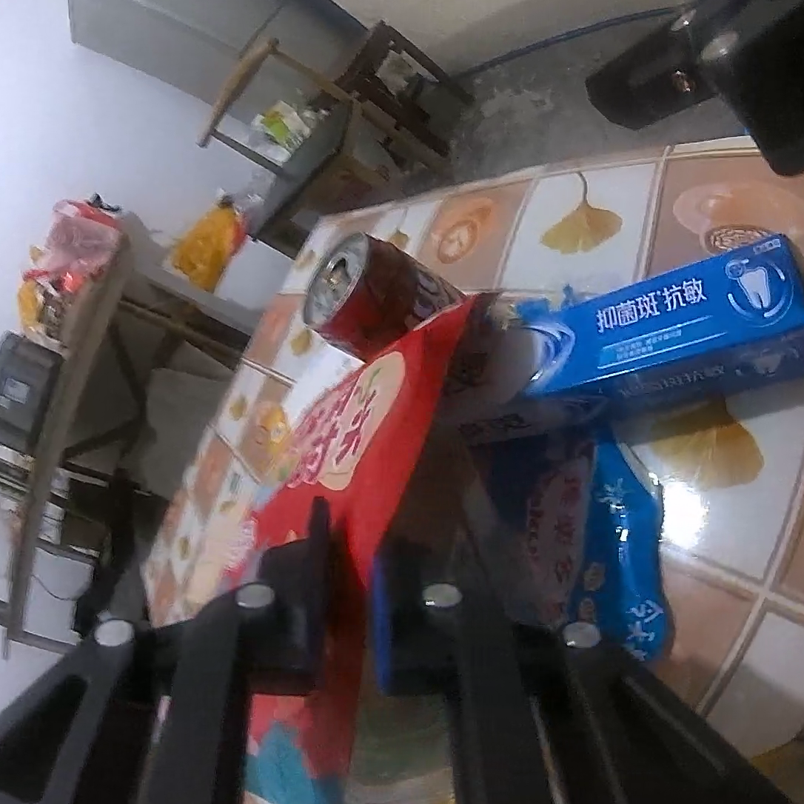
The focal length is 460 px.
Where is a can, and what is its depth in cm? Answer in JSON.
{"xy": [371, 292], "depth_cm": 21.6}
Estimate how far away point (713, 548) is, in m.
0.12
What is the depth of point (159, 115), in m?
1.80
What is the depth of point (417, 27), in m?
1.26
